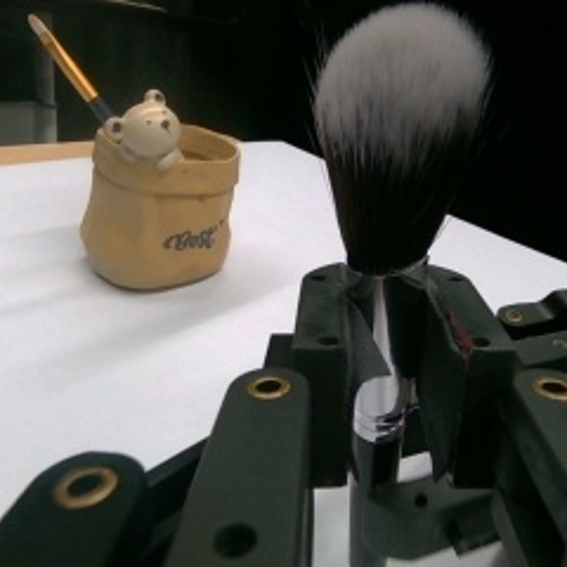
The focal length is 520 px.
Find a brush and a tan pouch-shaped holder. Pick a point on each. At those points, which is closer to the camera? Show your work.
Brush: pixel (402, 88), depth ≈ 7.8 cm
Tan pouch-shaped holder: pixel (154, 225), depth ≈ 26.6 cm
Comparison: 7.8 < 26.6
Closer: brush
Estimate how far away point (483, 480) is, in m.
0.081
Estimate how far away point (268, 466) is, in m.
0.056
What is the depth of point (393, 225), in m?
0.085
